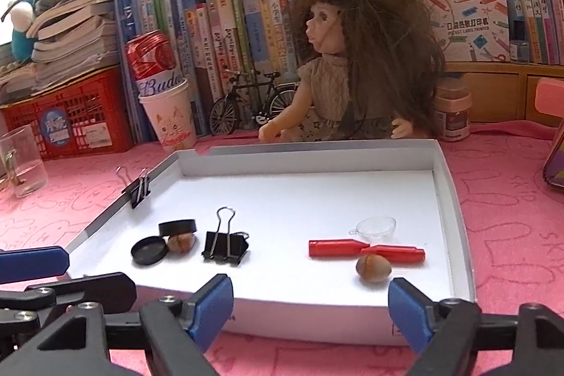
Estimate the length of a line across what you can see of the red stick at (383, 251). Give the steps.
Actual size ≈ 8.6 cm
Edge pixels: (307, 247), (425, 254)
Size in the image = √((425 - 307)² + (254 - 247)²) = 118 px
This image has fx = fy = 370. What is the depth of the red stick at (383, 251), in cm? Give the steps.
Distance from the camera = focal length · actual size / size in the image = 370 · 8.6 / 118 = 27.0 cm
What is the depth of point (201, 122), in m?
0.586
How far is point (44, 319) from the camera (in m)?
0.106
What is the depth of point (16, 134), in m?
0.443
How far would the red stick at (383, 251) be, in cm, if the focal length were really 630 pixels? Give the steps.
Distance from the camera = focal length · actual size / size in the image = 630 · 8.6 / 118 = 45.9 cm
